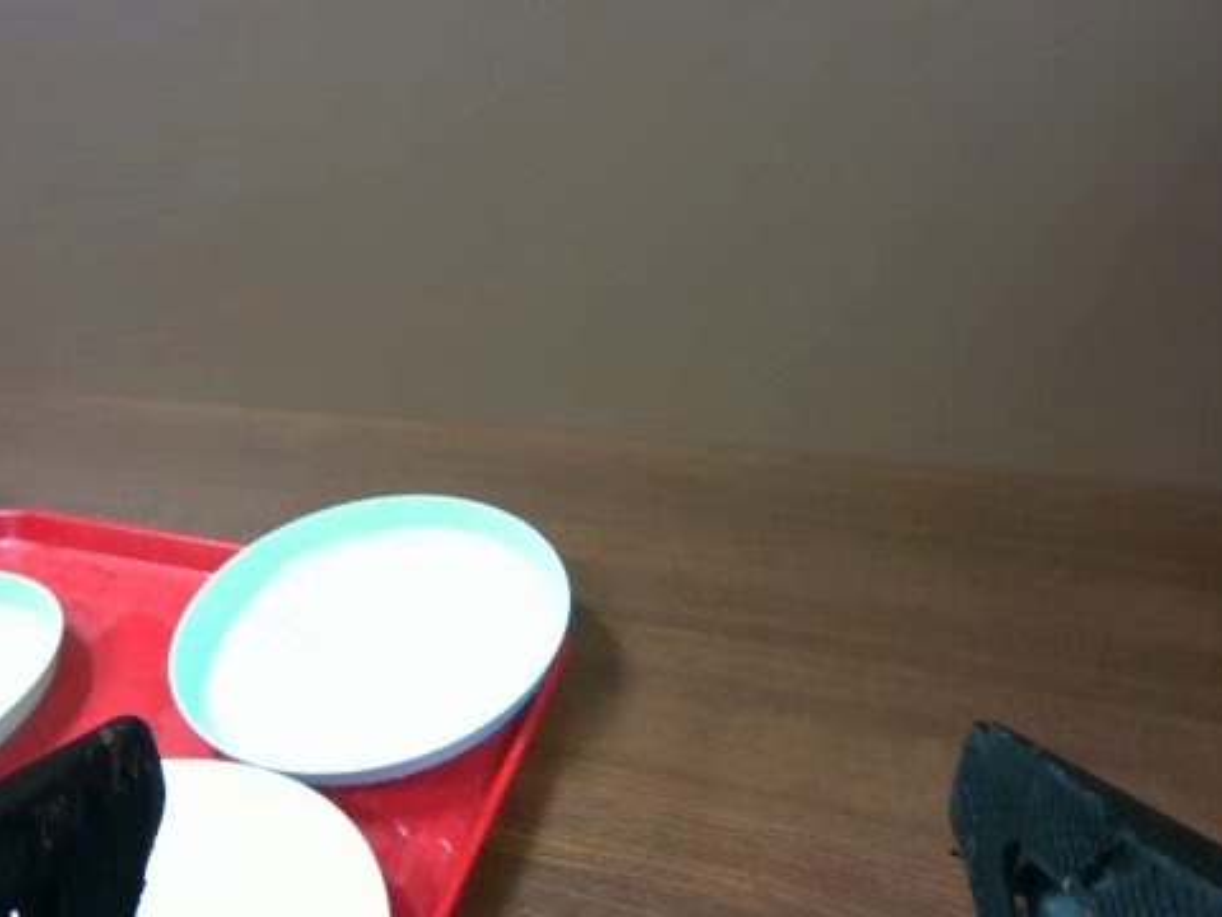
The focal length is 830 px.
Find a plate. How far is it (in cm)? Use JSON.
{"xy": [370, 635], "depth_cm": 40.8}
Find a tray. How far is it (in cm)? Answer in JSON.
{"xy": [120, 571], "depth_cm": 47.5}
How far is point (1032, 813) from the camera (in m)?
0.08
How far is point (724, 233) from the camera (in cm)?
56.1
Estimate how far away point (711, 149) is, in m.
0.54
